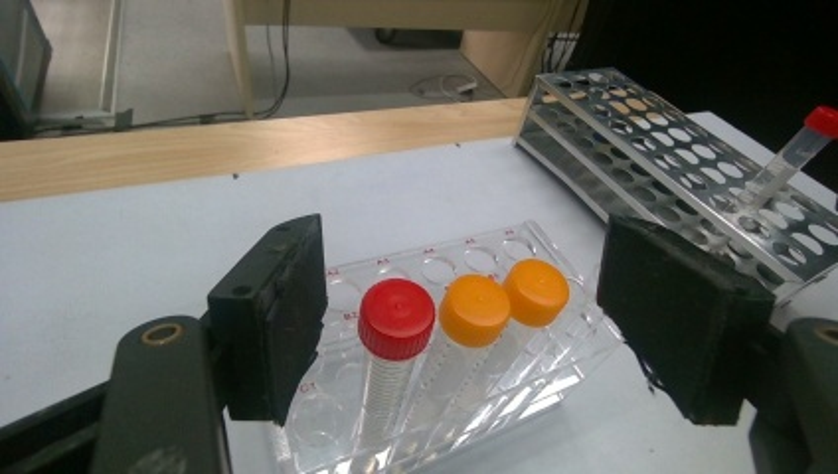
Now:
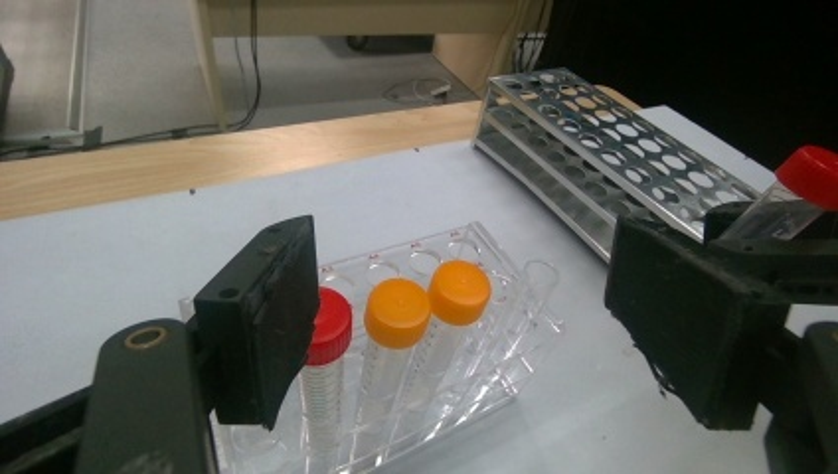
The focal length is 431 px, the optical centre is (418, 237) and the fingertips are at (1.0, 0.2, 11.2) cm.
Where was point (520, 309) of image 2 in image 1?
[579, 312]
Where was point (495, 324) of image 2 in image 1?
[553, 327]
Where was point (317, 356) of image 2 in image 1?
[396, 350]
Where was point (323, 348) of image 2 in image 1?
[406, 343]
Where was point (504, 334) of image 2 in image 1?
[562, 338]
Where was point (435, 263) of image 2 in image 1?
[490, 260]
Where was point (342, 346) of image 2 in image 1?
[424, 341]
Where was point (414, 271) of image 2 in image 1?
[469, 268]
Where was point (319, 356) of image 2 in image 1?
[398, 350]
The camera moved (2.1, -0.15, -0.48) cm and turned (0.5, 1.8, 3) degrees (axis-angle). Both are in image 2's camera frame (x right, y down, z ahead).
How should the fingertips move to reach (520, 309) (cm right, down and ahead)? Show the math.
In image 1: (579, 312)
Lens distortion: small
Corrected for the turn = (579, 312) rotated by (-0.5, -1.8, -3) degrees = (568, 307)
Parallax in x = 568 − 520 = 48 px
Pixels from centre = 568 − 418 = 150 px
Depth = (focal length × move right − pixels from centre × move ahead) ÷ parallax = (431 × 2.1 − 150 × (-0.48)) ÷ 48 = (905.1 − (-72)) ÷ 48 = 977.1 ÷ 48 = 20.4 cm
Right of the camera = (x − centre x) × depth ÷ focal length = (520 − 418) × 20.4 ÷ 431 = 4.8 cm
Down from the camera = (y − centre y) × depth ÷ focal length = (309 − 237) × 20.4 ÷ 431 = 3.4 cm
Offset = (right, down, depth) − fingertips = (4.8, 3.4, 20.4) − (1.0, 0.2, 11.2) = (3.8, 3.2, 9.2) cm
Between the fingers? no
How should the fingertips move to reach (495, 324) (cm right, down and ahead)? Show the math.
In image 1: (553, 327)
Lens distortion: small
Corrected for the turn = (553, 327) rotated by (-0.5, -1.8, -3) degrees = (543, 323)
Parallax in x = 543 − 495 = 48 px
Pixels from centre = 543 − 418 = 125 px
Depth = (focal length × move right − pixels from centre × move ahead) ÷ parallax = (431 × 2.1 − 125 × (-0.48)) ÷ 48 = (905.1 − (-60)) ÷ 48 = 965.1 ÷ 48 = 20.1 cm
Right of the camera = (x − centre x) × depth ÷ focal length = (495 − 418) × 20.1 ÷ 431 = 3.6 cm
Down from the camera = (y − centre y) × depth ÷ focal length = (324 − 237) × 20.1 ÷ 431 = 4.1 cm
Offset = (right, down, depth) − fingertips = (3.6, 4.1, 20.1) − (1.0, 0.2, 11.2) = (2.6, 3.9, 8.9) cm
Between the fingers? no
